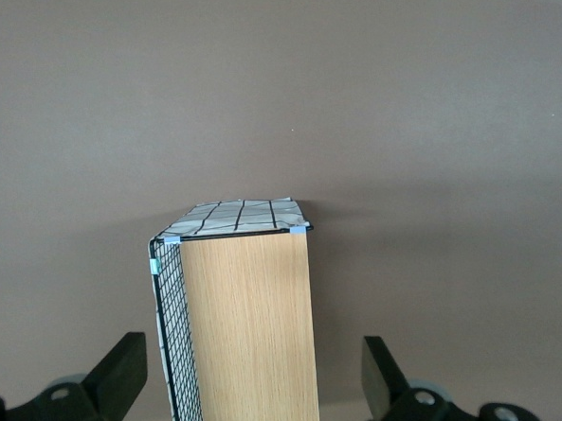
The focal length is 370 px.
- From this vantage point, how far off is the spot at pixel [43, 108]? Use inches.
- 20.6 in.
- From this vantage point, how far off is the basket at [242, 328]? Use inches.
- 15.6 in.
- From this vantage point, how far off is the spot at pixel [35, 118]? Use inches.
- 20.6 in.
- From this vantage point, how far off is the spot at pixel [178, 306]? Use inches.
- 14.7 in.
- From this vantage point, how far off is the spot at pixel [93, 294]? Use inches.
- 21.9 in.
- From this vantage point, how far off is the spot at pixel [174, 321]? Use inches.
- 14.2 in.
